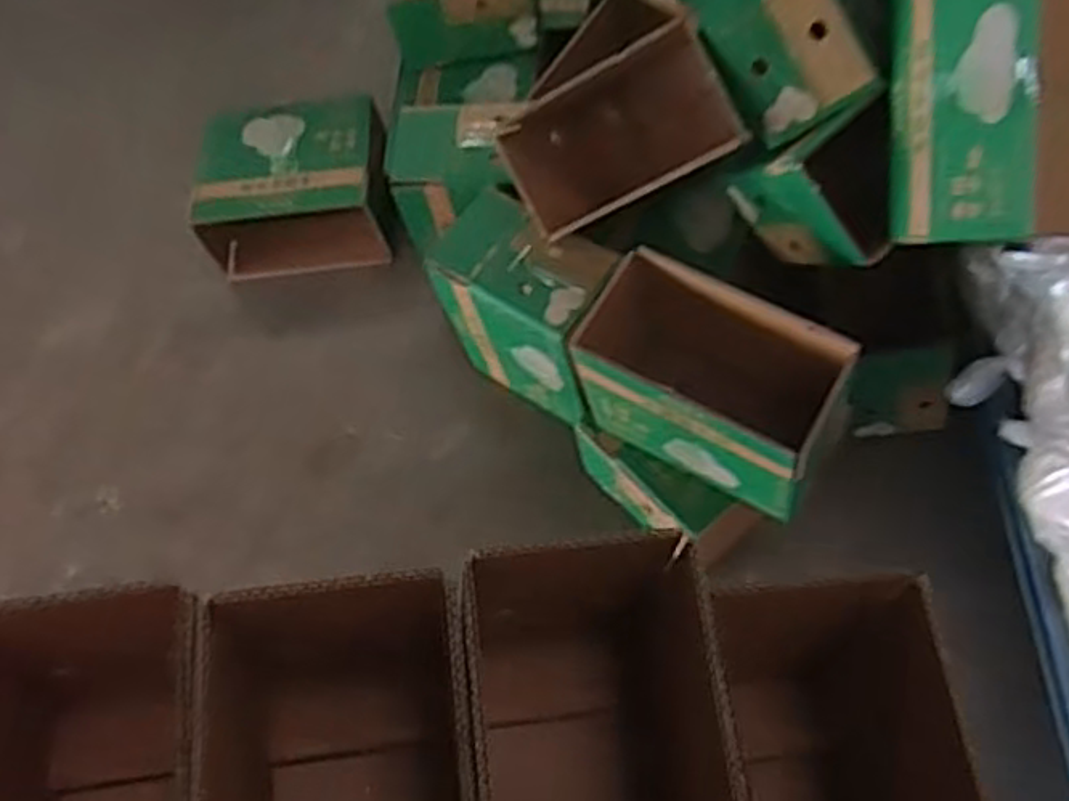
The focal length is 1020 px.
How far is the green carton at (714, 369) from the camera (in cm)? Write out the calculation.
Opposite edges: (581, 320), (825, 438)
Actual size ≈ 30.2 cm
Apparent size = sqrt((825 - 581)^2 + (438 - 320)^2) = 271 px
Depth = focal length * actual size / apparent size = 1020 * 30.2 / 271 = 113.7 cm
